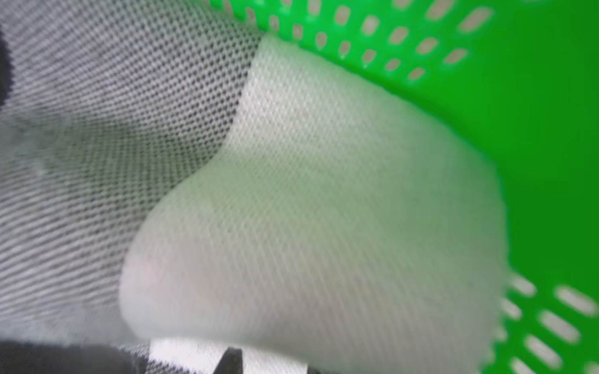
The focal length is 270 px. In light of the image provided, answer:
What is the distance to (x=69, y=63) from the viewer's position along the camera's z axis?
82mm

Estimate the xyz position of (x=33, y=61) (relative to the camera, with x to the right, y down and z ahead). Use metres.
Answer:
(-0.083, -0.037, 0.080)

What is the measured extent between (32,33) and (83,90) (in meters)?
0.019

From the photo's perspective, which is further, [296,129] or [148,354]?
[148,354]

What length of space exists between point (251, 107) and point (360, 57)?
4.2 centimetres

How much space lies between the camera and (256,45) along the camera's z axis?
97 mm

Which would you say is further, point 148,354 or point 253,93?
point 148,354

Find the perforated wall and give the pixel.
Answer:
[570, 116]

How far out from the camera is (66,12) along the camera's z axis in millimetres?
78

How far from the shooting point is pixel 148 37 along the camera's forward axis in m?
0.086

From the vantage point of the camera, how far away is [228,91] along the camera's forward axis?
0.311 ft

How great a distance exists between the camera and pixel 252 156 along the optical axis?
97 mm

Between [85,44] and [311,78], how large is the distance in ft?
0.240

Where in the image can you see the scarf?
(297,221)

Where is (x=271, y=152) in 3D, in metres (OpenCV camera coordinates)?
(-0.010, -0.011, 0.097)

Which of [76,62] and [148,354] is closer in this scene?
[76,62]

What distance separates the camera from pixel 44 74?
8.1cm

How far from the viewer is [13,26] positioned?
7.6cm
